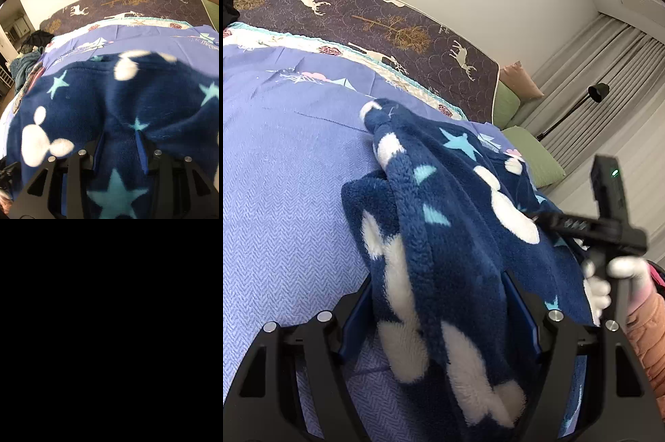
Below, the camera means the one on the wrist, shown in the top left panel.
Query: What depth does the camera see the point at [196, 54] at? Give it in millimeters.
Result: About 154mm
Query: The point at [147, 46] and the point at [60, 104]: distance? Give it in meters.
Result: About 0.235m
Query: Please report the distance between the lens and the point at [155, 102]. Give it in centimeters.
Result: About 10.4cm
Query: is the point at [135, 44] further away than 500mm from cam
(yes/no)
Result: No
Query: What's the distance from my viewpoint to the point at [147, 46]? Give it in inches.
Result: About 8.3in
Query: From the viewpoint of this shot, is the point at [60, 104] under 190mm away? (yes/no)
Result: Yes
